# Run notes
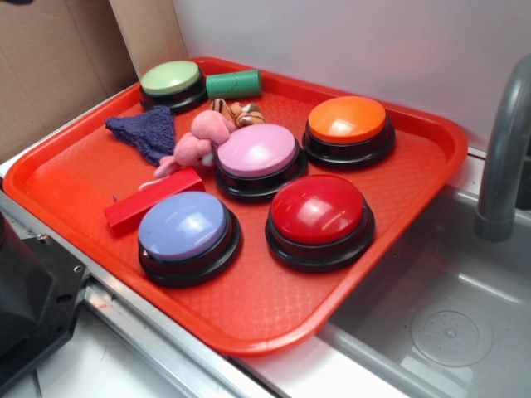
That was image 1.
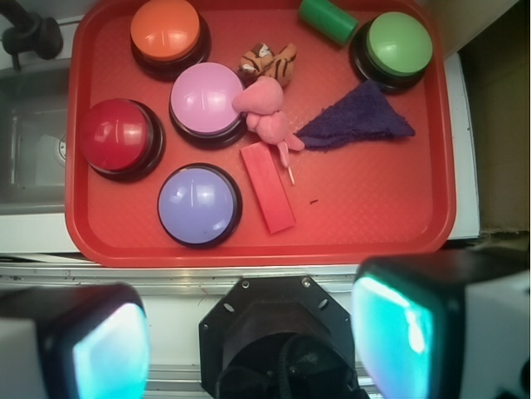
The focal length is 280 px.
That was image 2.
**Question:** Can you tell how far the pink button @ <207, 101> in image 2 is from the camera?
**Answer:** 0.255 meters

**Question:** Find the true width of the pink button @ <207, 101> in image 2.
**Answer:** 0.059 meters

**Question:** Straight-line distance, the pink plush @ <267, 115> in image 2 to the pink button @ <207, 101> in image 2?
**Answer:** 0.059 meters

